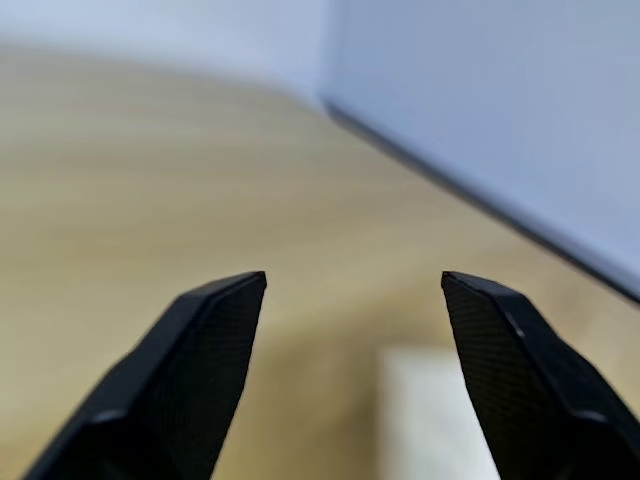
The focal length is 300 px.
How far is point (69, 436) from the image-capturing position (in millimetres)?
45

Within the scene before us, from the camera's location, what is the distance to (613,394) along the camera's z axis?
5.5cm

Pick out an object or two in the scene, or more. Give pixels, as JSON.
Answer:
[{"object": "T-shirt", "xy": [420, 409]}]

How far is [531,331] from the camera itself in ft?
0.20

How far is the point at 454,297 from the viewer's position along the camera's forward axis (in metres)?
0.10

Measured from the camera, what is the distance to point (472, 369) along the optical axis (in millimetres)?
79

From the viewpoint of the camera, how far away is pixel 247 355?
91mm

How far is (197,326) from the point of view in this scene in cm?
6.3
